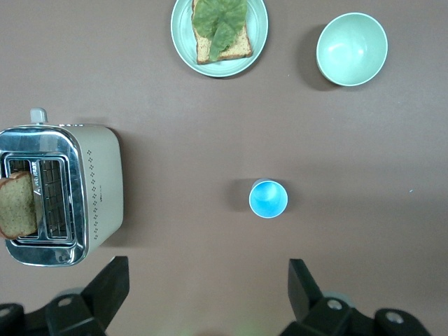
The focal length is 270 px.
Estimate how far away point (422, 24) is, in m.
0.56
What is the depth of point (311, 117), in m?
0.59
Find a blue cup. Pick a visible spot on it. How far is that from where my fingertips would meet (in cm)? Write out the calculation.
Where the fingertips would meet: at (209, 273), depth ≈ 16.4 cm
Blue cup: at (268, 196), depth ≈ 60.6 cm
Ahead = object depth - fingertip depth = 60.6 - 16.4 = 44.2 cm
Right of the fingertips ≈ 10.5 cm
Down from the fingertips ≈ -0.6 cm
Straight-line distance = √(ahead² + right² + down²) = √(44.2² + 10.5² + (-0.6)²) = 45.4 cm
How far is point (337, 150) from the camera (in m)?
0.60
